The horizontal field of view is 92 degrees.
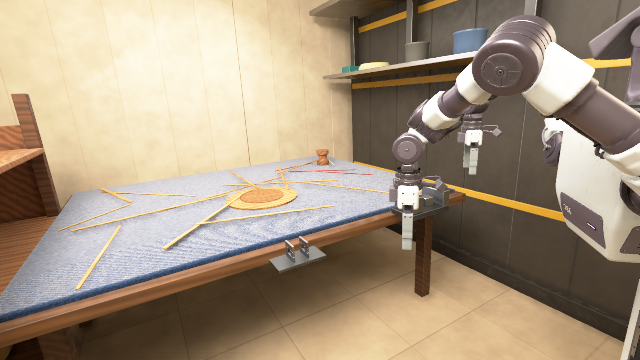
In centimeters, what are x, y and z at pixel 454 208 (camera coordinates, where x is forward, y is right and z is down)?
(233.8, 101.3, 21.5)

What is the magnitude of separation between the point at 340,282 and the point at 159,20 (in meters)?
2.31

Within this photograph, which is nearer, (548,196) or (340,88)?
(548,196)

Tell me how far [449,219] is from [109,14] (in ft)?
9.34

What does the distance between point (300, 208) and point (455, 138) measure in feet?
4.37

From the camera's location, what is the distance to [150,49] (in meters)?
2.28

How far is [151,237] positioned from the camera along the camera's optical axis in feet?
4.32

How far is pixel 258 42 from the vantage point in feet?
8.73

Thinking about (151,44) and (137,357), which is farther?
(151,44)

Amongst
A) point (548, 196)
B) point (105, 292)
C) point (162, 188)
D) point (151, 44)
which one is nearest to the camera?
point (105, 292)

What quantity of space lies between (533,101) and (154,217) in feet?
5.27

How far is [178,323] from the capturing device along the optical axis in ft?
6.07

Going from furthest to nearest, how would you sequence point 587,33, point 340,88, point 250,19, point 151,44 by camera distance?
point 340,88, point 250,19, point 151,44, point 587,33

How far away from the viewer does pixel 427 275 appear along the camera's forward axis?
6.382 ft

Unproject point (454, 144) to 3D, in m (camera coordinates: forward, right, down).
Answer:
(2.243, 0.972, -0.257)

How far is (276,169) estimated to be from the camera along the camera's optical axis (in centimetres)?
248.0

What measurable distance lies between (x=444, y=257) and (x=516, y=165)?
0.91 meters

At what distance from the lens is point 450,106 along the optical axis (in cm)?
61.6

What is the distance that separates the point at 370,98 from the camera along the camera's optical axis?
2.96 m

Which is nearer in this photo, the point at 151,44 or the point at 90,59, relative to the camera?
the point at 90,59

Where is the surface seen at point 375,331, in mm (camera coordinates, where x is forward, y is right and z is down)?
(1707, 305, 834)

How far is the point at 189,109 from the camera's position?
2.49 meters

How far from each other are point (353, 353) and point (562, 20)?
199.2cm
